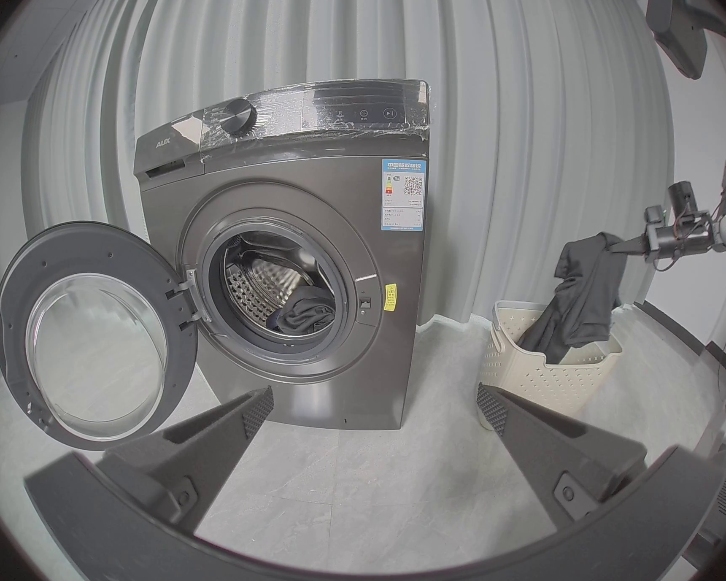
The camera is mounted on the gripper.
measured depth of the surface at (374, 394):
52.9 centimeters
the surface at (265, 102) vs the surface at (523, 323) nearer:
the surface at (265, 102)
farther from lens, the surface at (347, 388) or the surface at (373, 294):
the surface at (347, 388)
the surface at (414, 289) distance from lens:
39.0 centimeters
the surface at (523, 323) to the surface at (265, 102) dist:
89.4 centimeters
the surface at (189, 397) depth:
68.1 centimeters
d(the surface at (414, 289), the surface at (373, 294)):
7.4 centimeters
